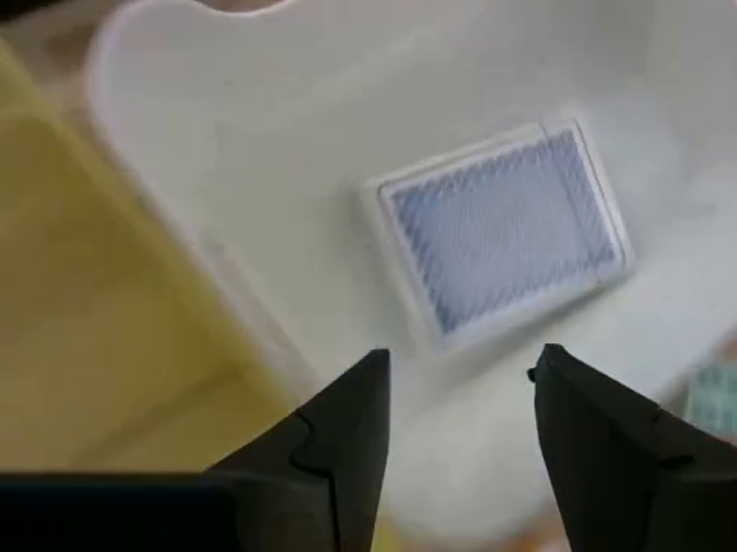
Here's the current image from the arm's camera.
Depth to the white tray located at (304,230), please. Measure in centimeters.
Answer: 17.8 cm
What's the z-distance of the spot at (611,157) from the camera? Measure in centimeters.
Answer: 20.1 cm
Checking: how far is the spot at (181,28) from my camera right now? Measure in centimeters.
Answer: 10.9 cm
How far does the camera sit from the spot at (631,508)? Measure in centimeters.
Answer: 6.2 cm
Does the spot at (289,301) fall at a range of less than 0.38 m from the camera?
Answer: yep
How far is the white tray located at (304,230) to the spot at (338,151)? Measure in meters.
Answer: 0.031 m
